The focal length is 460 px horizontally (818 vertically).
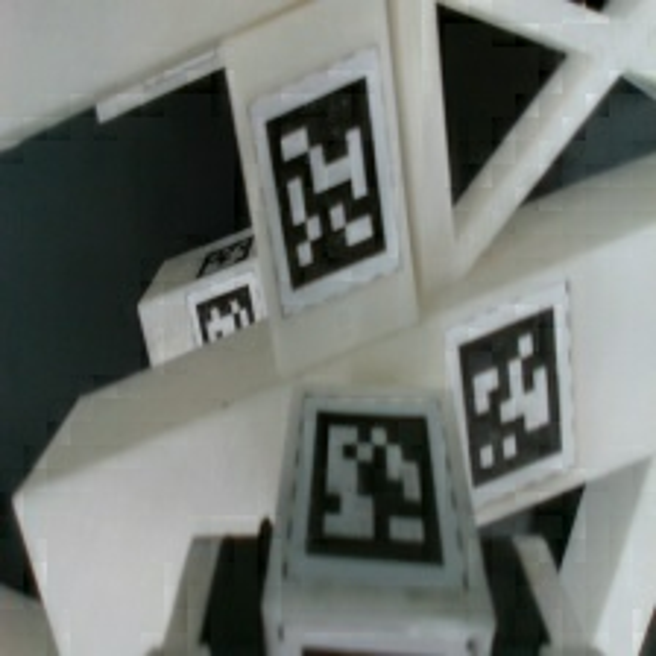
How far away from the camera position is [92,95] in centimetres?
9.4

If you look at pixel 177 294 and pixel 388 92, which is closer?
pixel 388 92

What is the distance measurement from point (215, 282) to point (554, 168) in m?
0.14

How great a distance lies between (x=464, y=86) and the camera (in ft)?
0.61

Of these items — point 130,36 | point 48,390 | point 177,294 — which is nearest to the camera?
point 130,36

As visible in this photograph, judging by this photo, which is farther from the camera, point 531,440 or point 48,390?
point 48,390

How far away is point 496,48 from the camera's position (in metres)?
0.18

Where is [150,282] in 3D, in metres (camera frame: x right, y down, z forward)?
(-0.078, -0.010, 0.199)

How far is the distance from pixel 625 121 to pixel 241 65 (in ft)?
0.56

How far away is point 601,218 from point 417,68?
4.7 cm

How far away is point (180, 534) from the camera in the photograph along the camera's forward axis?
0.11 metres

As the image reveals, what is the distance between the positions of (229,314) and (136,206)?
0.06 meters

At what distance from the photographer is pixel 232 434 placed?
0.344 feet

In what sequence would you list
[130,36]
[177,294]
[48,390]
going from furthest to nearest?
1. [48,390]
2. [177,294]
3. [130,36]

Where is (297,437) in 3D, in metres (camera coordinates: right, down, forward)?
(-0.006, 0.011, 0.078)

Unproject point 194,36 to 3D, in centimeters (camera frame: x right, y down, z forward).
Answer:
(-2.7, -3.2, 9.1)

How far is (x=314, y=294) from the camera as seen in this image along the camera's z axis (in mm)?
101

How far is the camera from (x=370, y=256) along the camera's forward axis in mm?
100

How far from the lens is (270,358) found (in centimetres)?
11.0

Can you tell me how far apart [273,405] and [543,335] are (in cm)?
6.0

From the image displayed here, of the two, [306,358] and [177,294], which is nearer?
[306,358]

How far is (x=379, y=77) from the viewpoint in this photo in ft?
0.30

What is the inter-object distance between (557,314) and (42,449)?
217 millimetres
